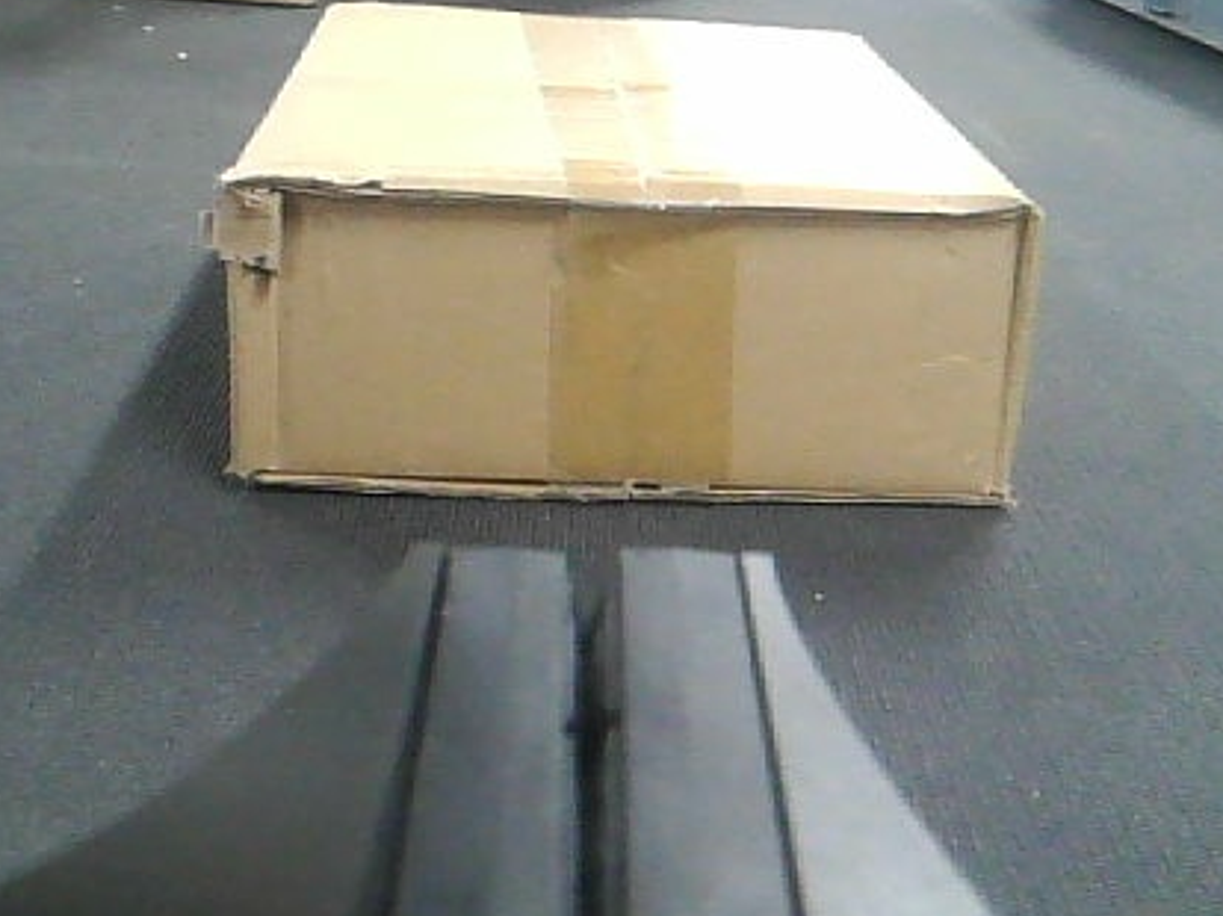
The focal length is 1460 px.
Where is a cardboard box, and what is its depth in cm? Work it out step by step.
Pixel: (627, 258)
Opposite edges: (213, 239), (1036, 272)
Size in the image = √((1036 − 213)² + (272 − 239)²) = 824 px
Physical size ≈ 22.5 cm
Depth = focal length × physical size ÷ size in the image = 1460 × 22.5 ÷ 824 = 39.9 cm
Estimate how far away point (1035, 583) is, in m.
0.398
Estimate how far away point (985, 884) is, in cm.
28.1
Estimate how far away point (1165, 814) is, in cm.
31.6
